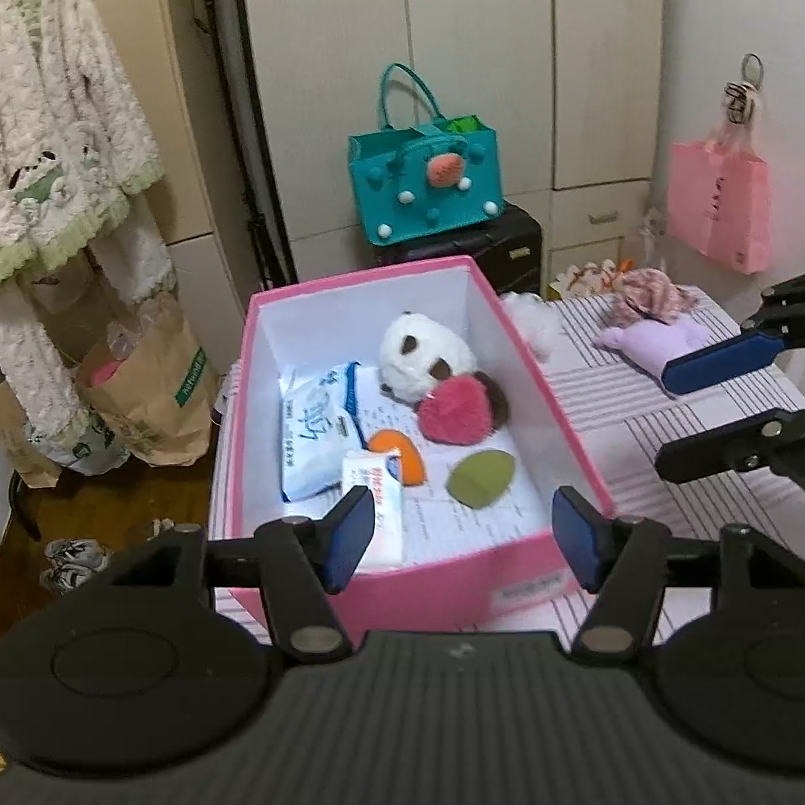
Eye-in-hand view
Q: Should I tell someone to clear more table space for the red pompom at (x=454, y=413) than for the pink bag at (x=719, y=183)?
A: no
Q: If a caption for this image read 'the purple plush is on the left, the teal handbag is on the right', would the caption contain an error?
A: yes
Q: Tracing a straight line with your finger from the white fluffy toy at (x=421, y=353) toward the purple plush, do you move left or right?
A: right
Q: When carrying the white fluffy toy past obstacles, does the arm need more clearance than with the pink bag at (x=719, y=183)?
A: no
Q: Pushing it away from the image centre, which direction does the pink bag at (x=719, y=183) go: right or left?
A: right
